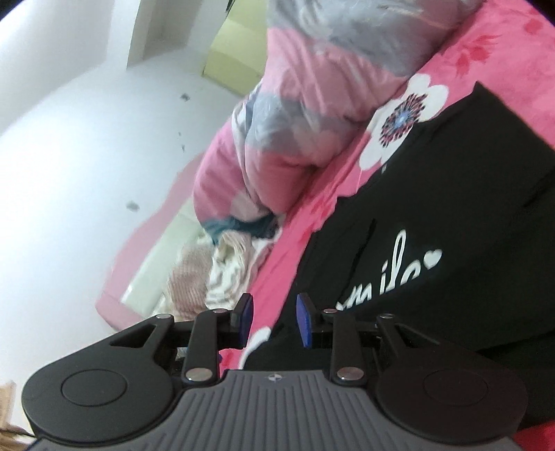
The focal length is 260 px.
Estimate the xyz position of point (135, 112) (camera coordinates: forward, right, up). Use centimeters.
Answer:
(168.9, -112.4, 100.7)

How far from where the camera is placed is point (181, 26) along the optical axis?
2061mm

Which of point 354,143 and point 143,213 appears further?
point 143,213

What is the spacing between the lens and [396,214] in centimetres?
27.1

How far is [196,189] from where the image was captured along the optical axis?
0.74 m

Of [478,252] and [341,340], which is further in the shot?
[478,252]

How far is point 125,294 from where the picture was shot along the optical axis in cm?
117.4

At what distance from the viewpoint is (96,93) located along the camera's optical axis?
5.175 feet

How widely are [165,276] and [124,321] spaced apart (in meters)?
0.34

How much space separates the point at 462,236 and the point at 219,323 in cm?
18.0

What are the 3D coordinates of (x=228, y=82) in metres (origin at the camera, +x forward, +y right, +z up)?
(2.123, -0.448, 1.484)

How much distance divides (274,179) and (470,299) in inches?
22.86

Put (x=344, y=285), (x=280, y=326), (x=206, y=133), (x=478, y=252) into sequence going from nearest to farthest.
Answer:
(x=478, y=252) → (x=344, y=285) → (x=280, y=326) → (x=206, y=133)

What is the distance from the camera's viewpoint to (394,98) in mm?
471

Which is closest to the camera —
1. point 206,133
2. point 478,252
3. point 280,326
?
point 478,252

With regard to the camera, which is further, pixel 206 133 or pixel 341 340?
pixel 206 133

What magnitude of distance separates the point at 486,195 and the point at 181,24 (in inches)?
128.66

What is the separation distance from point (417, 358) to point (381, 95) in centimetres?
58.5

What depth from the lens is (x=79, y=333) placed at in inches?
40.30

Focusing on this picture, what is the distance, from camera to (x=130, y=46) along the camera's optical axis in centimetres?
157.8

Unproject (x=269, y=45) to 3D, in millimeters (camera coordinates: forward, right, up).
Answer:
(531, -17, 491)

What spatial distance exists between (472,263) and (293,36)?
23.77 inches

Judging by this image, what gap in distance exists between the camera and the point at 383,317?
0.09 meters
